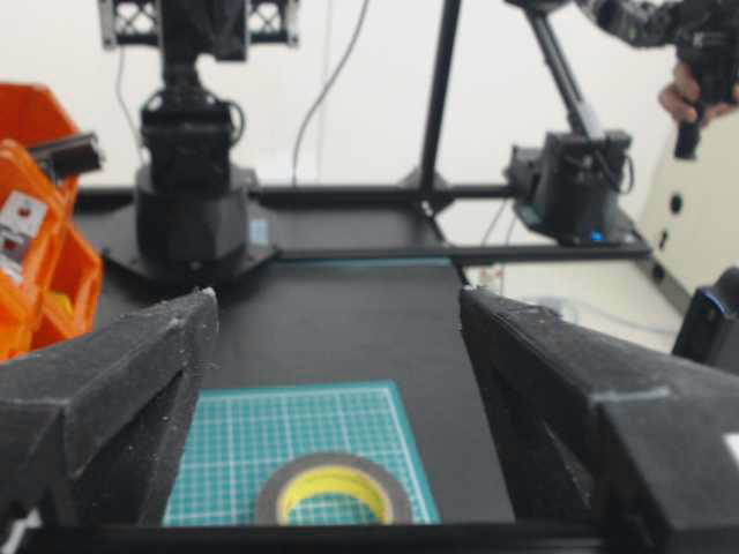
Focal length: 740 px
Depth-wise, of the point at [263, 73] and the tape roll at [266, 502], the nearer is the tape roll at [266, 502].
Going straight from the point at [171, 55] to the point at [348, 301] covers 324 mm.
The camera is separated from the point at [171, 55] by 776 mm.
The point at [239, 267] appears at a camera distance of 816 mm.
